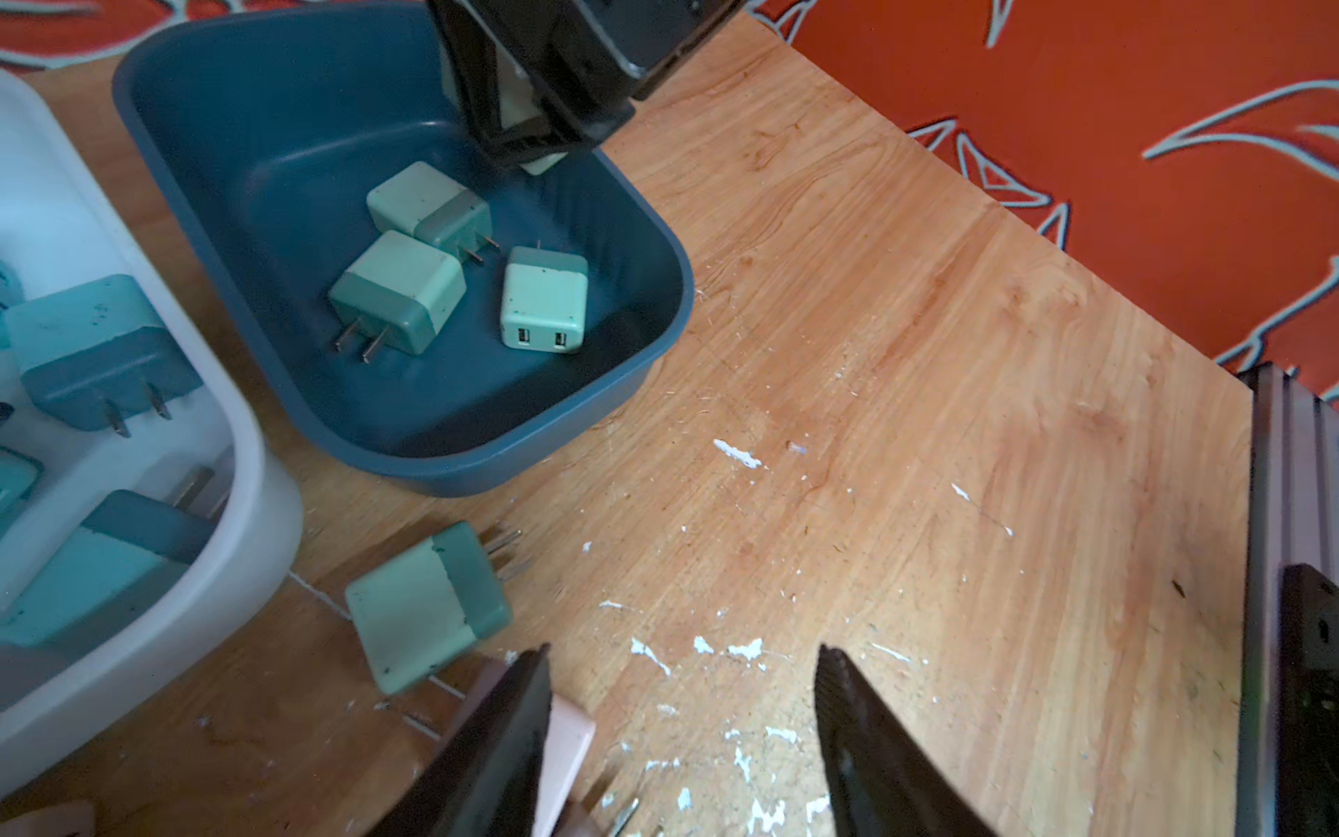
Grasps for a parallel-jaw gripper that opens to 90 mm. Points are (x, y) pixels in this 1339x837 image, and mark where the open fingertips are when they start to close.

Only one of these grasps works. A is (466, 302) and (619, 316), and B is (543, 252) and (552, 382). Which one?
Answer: B

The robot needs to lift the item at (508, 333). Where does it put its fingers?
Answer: [[487, 325], [599, 323]]

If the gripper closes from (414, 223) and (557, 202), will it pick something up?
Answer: No

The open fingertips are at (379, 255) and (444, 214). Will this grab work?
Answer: No

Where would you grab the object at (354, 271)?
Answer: [[353, 246], [513, 231]]

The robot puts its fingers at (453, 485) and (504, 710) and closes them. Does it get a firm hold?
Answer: No

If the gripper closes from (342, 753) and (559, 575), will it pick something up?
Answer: Yes

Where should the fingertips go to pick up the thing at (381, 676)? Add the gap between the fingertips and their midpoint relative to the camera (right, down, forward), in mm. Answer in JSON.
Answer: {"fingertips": [[340, 604], [531, 628]], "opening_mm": 72, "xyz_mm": [-94, 78, 184]}

